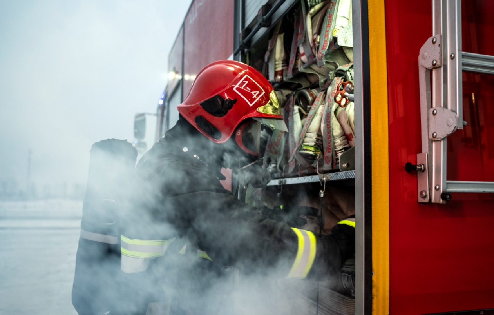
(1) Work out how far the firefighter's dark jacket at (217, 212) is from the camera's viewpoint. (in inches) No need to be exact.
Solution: approximately 38 in
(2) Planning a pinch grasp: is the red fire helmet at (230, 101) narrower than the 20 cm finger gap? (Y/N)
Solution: N
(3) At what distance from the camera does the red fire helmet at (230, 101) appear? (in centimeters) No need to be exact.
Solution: approximately 128 cm
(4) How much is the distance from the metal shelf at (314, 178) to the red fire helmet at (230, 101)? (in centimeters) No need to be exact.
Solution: approximately 38 cm
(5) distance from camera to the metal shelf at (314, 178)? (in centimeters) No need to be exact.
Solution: approximately 130 cm
